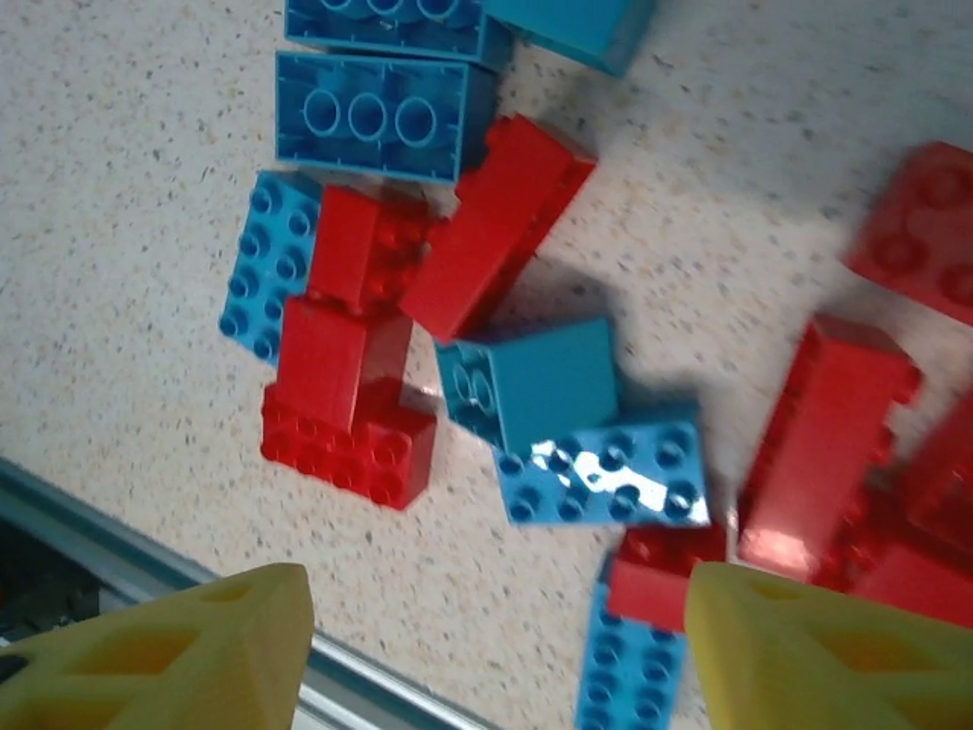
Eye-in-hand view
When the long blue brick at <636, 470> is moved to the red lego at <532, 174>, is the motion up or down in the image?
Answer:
up
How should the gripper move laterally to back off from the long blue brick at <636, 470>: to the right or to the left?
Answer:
left
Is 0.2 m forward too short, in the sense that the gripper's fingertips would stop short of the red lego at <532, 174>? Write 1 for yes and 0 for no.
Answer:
0
